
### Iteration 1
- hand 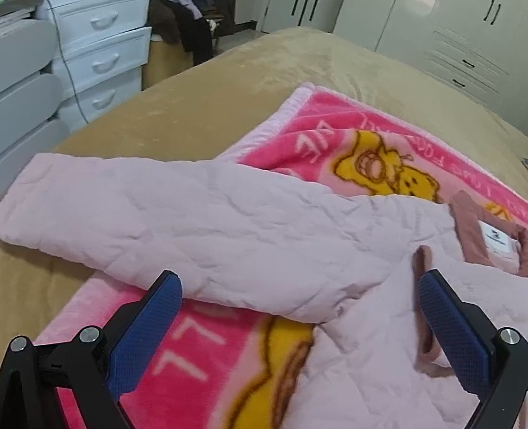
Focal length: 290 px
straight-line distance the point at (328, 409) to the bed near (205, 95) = 0.573 m

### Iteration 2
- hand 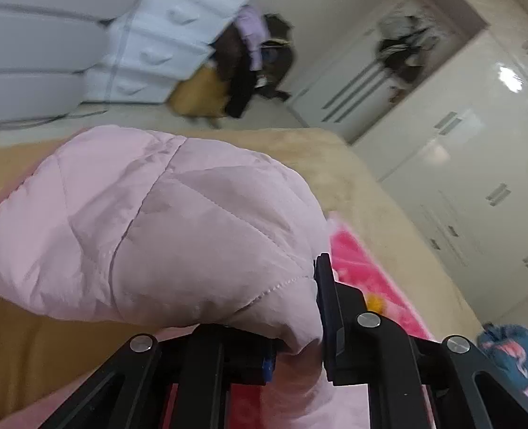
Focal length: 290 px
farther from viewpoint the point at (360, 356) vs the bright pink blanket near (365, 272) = the bright pink blanket near (365, 272)
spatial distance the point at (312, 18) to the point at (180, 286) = 2.631 m
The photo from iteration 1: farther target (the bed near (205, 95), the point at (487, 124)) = the point at (487, 124)
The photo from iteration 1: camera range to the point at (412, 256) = 0.330 m
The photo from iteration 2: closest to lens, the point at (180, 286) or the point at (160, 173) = the point at (180, 286)
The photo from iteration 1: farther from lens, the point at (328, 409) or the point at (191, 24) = the point at (191, 24)
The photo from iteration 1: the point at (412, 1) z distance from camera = 1.640 m
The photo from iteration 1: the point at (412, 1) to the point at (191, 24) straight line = 1.769 m
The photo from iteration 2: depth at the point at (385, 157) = 2.361 m
